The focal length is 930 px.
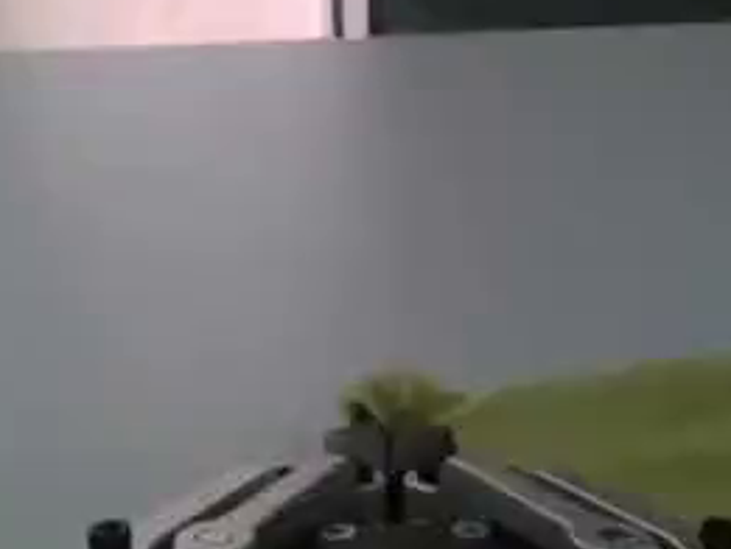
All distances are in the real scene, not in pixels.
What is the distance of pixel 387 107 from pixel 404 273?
0.129 metres

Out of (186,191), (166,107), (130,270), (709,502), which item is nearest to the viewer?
(709,502)

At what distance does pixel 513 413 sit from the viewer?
0.234 meters

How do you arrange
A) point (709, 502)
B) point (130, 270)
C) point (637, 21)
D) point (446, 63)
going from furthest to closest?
point (637, 21) > point (446, 63) > point (130, 270) > point (709, 502)

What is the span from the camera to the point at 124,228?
32.5 centimetres

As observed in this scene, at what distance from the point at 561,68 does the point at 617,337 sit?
0.207 meters

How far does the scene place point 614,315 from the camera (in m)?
0.283

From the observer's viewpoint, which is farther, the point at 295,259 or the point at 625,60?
the point at 625,60

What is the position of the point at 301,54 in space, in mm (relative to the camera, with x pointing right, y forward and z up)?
(-33, 463, 112)

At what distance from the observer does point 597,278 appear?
298 mm

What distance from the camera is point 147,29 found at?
1.584 m

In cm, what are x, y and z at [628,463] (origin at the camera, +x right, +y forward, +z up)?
(6.2, 22.4, -4.4)

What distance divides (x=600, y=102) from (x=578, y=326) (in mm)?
168

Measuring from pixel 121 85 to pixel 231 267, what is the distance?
16.9 centimetres

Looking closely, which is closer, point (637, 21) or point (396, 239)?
point (396, 239)

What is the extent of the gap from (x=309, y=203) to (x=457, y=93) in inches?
4.63

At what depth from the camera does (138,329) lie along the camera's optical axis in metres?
0.278

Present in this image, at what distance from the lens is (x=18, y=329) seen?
0.278m

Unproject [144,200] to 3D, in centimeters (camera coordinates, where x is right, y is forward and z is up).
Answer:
(-8.3, 34.2, 2.8)

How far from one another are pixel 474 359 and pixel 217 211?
0.119 m

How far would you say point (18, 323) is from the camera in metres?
0.279

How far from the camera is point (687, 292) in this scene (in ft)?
0.958

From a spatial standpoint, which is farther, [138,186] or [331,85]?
[331,85]
